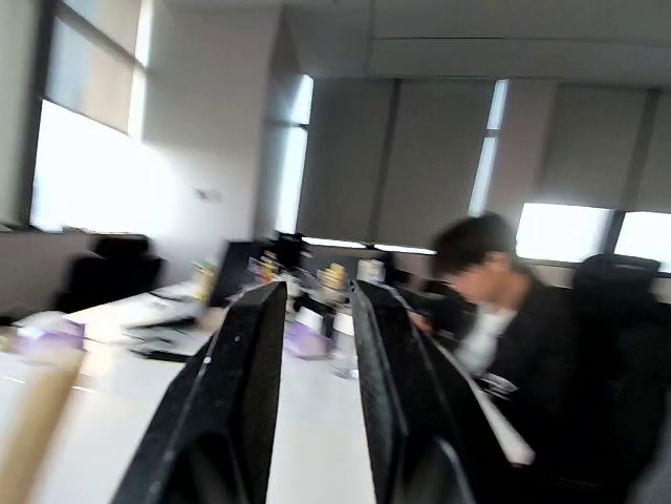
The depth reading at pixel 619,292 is 85.8 centimeters.
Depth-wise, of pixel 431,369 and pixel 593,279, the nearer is pixel 431,369.
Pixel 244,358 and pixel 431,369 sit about 3.6 centimeters from each other.
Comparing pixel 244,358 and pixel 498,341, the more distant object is pixel 498,341.
